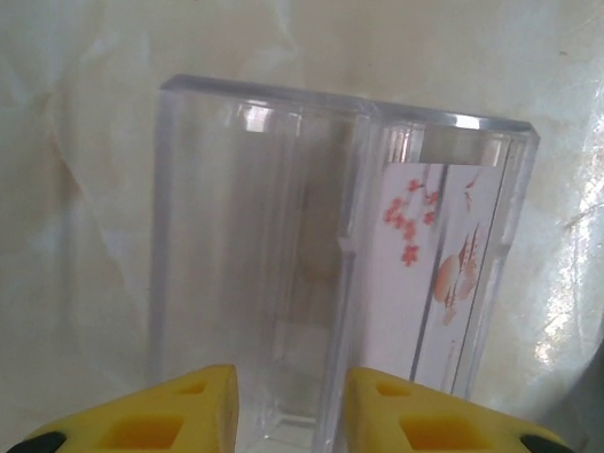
Please report the distance between the lens and the surface at <312, 49>. Use cm.
=> 13
Which has more distance from the camera: the surface at <410, 46> or the surface at <41, 361>?
=> surface at <41, 361>
how far away is the surface at <179, 51> from the camera in this shot
Use cm.
=> 13
Given 7 cm, is the surface at <150, 171> nearer the camera than that?
=> No.
